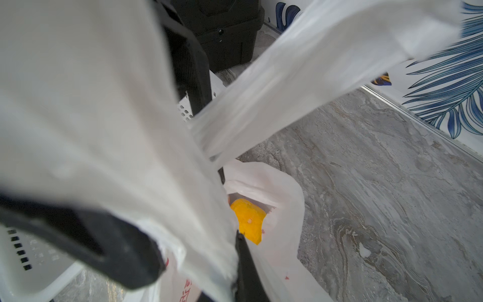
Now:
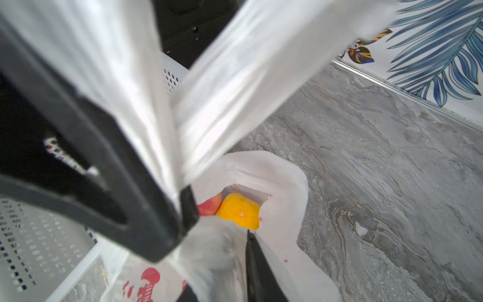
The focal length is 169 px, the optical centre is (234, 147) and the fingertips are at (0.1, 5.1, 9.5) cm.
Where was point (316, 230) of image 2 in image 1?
[319, 246]
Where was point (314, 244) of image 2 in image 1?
[316, 260]
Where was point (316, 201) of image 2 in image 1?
[322, 217]
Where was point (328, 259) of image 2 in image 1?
[329, 276]
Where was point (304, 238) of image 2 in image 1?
[307, 252]
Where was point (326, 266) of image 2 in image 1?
[326, 283]
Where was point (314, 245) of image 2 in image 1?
[316, 260]
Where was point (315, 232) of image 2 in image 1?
[318, 248]
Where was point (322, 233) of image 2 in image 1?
[325, 249]
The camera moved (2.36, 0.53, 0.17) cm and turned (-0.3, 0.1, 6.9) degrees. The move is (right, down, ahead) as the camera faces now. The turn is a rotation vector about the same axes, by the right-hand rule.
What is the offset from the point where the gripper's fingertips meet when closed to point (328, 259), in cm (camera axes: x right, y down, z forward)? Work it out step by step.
Same point in image 1: (329, 276)
Lens distortion: small, but non-square pixels can throw off triangulation
Depth by eye ~ 27.8 cm
Right of the camera ~ 15.6 cm
Down from the camera ~ 17.1 cm
Offset = (right, down, depth) - fingertips = (15.6, 17.1, 27.8) - (0.1, 5.1, 9.5) = (15.5, 12.0, 18.3) cm
Would closing now pinch that exact spot? no
